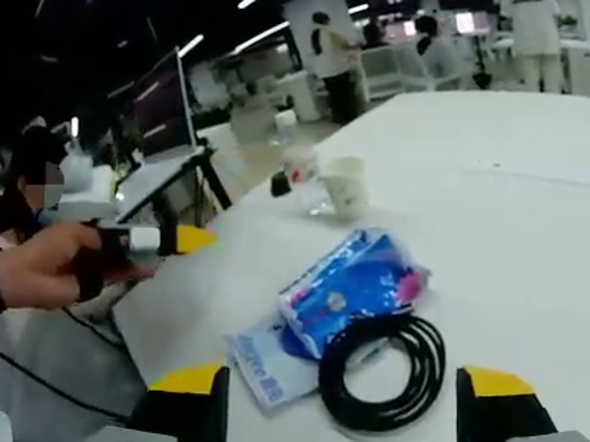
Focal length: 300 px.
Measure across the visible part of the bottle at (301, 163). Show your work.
Real span: about 18.0 cm
Opposite edges: (287, 110), (314, 213)
Span in the image = sqrt((314 - 287)^2 + (213 - 110)^2) = 106 px
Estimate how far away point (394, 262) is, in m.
0.310
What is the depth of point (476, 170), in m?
0.485
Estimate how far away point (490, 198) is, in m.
0.411
